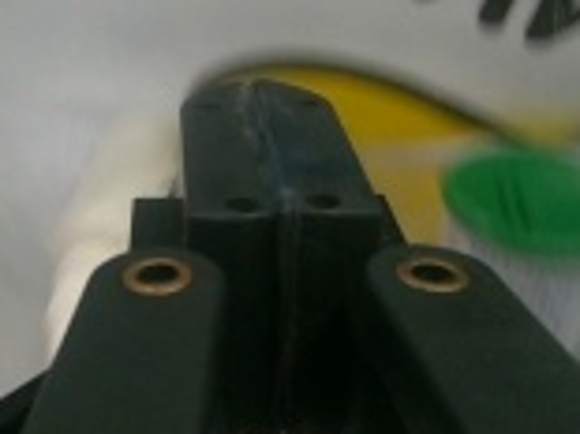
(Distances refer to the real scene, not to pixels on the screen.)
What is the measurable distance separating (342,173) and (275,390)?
0.090ft

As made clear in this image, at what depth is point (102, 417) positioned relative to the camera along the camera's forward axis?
6.1 centimetres

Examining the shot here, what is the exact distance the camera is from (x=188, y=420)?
6.1 cm

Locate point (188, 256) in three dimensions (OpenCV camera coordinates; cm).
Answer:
(-1.1, 0.4, 8.4)

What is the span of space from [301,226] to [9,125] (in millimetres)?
190

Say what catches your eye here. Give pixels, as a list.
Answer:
- round green cap (540,207)

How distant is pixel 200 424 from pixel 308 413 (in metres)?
0.037

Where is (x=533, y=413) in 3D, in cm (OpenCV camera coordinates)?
(1.8, 1.5, 6.4)

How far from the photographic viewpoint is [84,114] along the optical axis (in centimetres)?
26.2

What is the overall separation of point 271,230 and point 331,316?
0.012 m

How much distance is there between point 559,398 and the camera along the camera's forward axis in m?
0.066

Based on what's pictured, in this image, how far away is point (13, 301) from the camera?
7.94 inches

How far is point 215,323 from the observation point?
0.242ft

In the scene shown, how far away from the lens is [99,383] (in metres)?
0.065

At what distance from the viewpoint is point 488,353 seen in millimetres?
71
